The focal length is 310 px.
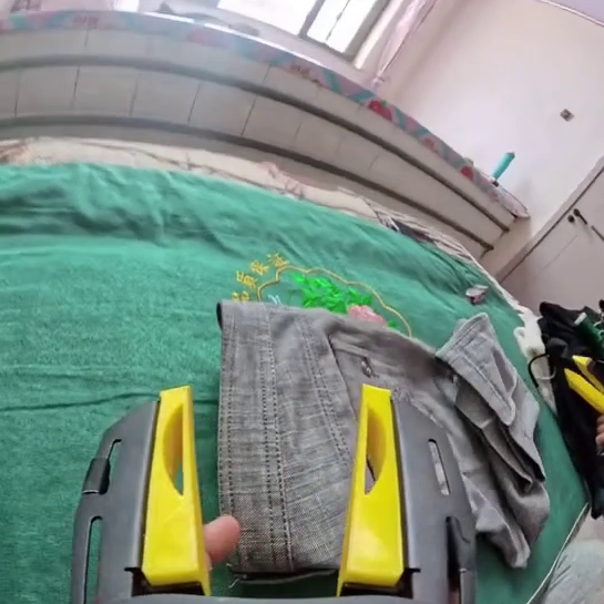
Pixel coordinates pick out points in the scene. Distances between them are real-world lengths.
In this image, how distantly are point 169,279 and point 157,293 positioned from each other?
0.030m

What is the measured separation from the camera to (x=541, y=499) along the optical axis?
27.3 cm

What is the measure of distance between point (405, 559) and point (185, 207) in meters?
0.497

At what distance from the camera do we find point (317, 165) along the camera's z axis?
5.154 feet

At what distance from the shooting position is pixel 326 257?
0.549 m

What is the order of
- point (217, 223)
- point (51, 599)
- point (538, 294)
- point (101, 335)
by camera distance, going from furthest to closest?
point (538, 294) > point (217, 223) > point (101, 335) > point (51, 599)

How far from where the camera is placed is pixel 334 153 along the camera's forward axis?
1553 millimetres

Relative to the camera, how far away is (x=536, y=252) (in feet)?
7.306

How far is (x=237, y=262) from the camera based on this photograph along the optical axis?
0.430 m

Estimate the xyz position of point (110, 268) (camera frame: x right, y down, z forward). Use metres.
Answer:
(-0.210, -0.048, 0.314)

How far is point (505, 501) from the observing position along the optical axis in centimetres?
29.0

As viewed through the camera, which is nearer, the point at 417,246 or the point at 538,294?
the point at 417,246

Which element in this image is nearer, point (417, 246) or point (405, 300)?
point (405, 300)

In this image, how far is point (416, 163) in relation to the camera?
68.58 inches

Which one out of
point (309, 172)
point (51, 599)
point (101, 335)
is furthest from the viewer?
point (309, 172)

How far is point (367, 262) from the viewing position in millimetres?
614

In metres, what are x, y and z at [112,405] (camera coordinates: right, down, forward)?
(-0.145, 0.071, 0.202)

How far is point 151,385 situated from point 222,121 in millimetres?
1353

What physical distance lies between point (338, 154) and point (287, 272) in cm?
133.5

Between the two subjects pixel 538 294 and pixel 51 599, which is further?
pixel 538 294

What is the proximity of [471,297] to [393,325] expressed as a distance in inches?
18.23

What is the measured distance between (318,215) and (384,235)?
0.629 feet

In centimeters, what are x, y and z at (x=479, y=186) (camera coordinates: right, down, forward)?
(123.0, -87.6, 201.5)
